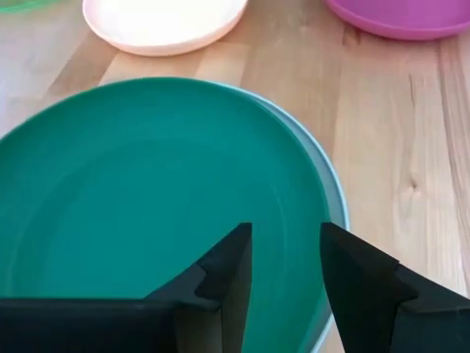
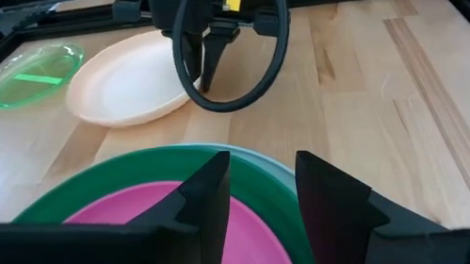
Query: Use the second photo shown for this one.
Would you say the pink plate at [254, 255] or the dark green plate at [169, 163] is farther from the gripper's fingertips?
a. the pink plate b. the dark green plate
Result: b. the dark green plate
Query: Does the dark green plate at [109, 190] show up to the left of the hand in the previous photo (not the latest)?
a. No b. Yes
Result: b. Yes
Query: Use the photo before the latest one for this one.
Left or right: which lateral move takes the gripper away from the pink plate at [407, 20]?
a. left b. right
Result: a. left
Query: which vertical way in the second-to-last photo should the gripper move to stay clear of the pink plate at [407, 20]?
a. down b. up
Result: a. down
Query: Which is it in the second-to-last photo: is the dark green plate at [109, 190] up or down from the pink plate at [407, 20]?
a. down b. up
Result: a. down
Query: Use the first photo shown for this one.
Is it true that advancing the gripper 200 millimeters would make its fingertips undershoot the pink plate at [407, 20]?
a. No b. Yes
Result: b. Yes
